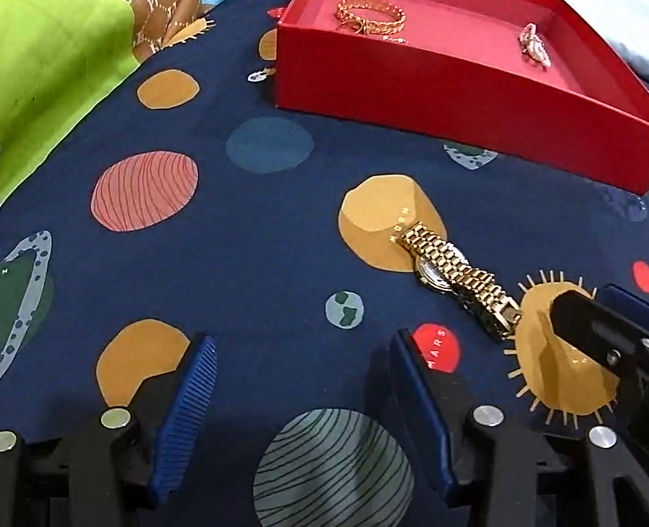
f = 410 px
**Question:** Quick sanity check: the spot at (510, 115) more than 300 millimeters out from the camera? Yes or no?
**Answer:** no

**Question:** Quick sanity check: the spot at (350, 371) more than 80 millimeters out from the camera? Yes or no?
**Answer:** yes

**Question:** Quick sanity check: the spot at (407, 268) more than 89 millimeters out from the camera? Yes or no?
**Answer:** yes

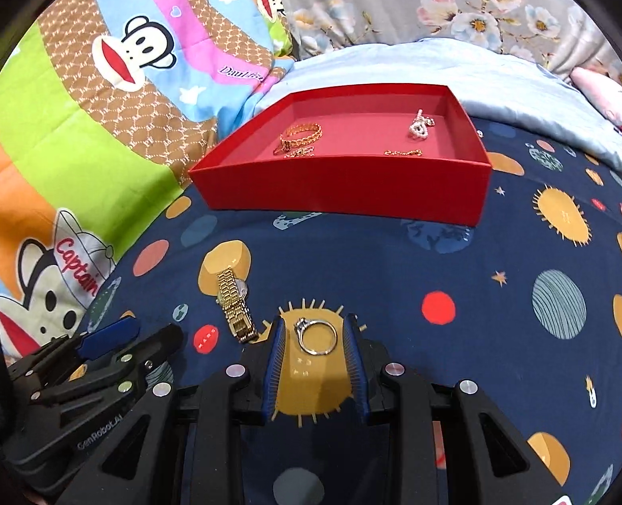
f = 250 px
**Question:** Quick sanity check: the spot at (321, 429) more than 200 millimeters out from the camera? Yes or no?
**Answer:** no

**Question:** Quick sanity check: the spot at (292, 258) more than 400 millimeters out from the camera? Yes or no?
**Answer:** no

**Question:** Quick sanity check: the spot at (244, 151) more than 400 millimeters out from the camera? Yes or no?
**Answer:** no

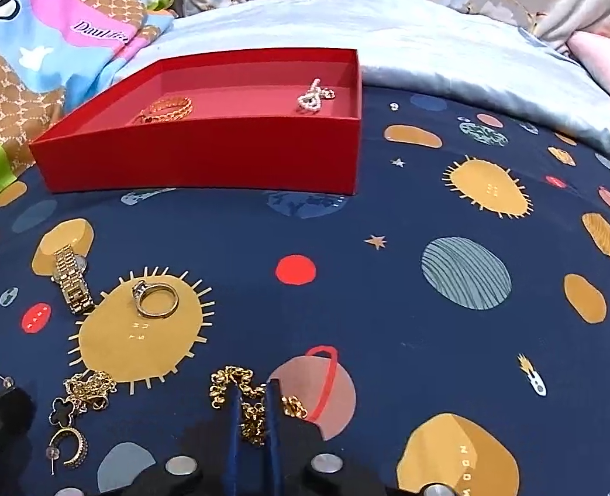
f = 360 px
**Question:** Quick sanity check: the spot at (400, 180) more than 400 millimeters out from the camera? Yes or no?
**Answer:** no

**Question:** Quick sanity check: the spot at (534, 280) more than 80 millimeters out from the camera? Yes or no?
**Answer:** yes

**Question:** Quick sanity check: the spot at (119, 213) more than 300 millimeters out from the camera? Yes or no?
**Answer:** no

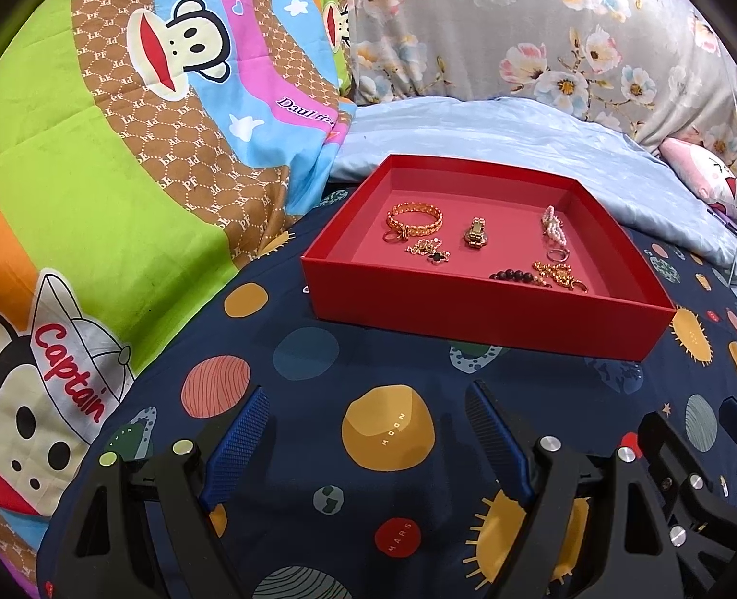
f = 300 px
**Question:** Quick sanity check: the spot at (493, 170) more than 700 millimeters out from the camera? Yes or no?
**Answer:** no

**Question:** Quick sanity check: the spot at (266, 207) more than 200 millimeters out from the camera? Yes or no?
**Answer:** yes

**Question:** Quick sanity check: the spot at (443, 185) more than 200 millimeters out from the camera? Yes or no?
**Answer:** yes

